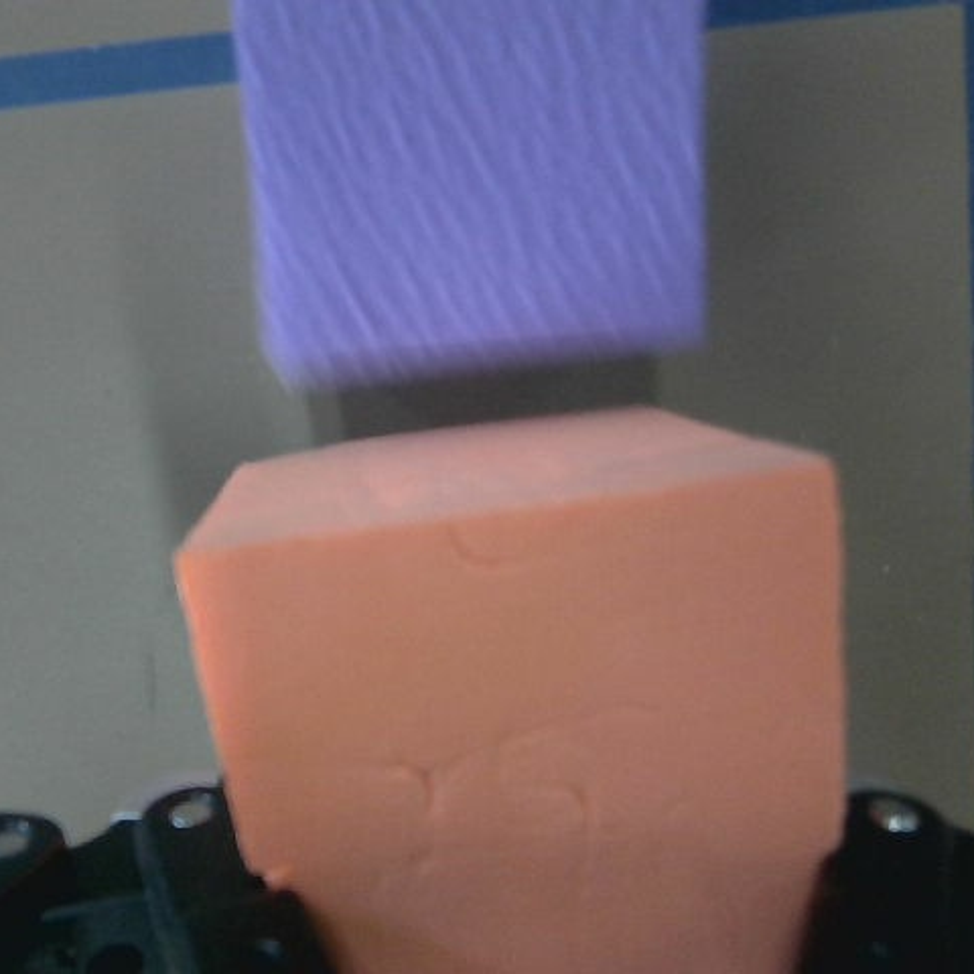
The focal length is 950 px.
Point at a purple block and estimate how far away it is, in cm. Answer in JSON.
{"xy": [479, 167], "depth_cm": 13.2}
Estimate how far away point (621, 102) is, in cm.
13.0
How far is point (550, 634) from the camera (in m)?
0.093
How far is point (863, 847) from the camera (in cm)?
10.5
